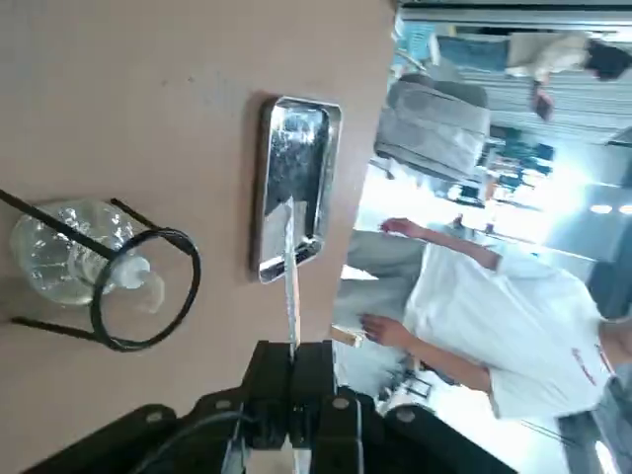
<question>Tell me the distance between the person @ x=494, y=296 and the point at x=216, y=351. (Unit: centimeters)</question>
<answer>approximately 85.0 cm</answer>
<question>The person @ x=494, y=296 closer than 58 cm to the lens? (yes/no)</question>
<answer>no</answer>
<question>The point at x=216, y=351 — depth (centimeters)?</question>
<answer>approximately 53.4 cm</answer>
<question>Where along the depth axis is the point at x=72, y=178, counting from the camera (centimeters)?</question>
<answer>approximately 29.9 cm</answer>
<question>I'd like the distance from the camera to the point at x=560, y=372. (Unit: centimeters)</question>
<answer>approximately 100.2 cm</answer>
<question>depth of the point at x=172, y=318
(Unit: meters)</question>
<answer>approximately 0.438 m</answer>
